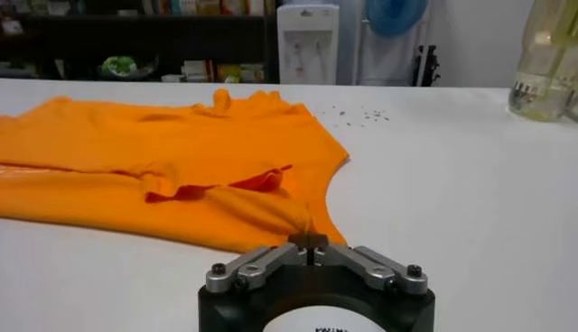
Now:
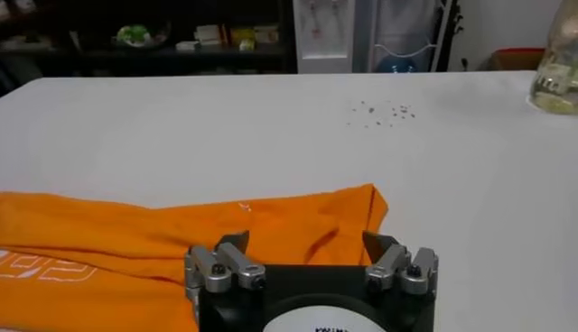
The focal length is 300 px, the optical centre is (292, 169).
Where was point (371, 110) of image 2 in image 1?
[342, 113]
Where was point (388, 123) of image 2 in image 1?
[359, 123]
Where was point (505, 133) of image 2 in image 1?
[486, 135]
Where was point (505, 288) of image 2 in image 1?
[501, 291]
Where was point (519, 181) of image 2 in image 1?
[507, 178]
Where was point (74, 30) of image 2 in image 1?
[60, 58]
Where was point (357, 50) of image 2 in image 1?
hidden
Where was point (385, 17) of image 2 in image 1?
[366, 62]
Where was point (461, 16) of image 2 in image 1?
[437, 64]
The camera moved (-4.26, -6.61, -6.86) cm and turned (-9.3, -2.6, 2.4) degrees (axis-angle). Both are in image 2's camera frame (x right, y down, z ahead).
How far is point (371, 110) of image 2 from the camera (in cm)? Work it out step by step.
Match in image 1: (342, 113)
Lens distortion: small
Corrected for the turn = (342, 113) rotated by (9.3, 2.6, -2.4) degrees = (355, 57)
Disparity in y = 57 - 110 = -53 px
Pixels from centre = 57 - 169 = -112 px
Depth = (focal length * move down - pixels from centre * move ahead) / disparity = (300 * (-6.61) - (-112) * (-6.86)) / (-53) = (-1983 - 768.32) / (-53) = -2751.32 / (-53) = 51.9 cm
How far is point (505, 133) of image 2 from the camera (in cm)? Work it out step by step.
Match in image 1: (486, 135)
Lens distortion: small
Corrected for the turn = (486, 135) rotated by (9.3, 2.6, -2.4) degrees = (511, 73)
Disparity in y = 73 - 133 = -60 px
Pixels from centre = 73 - 169 = -96 px
Depth = (focal length * move down - pixels from centre * move ahead) / disparity = (300 * (-6.61) - (-96) * (-6.86)) / (-60) = (-1983 - 658.56) / (-60) = -2641.56 / (-60) = 44.0 cm
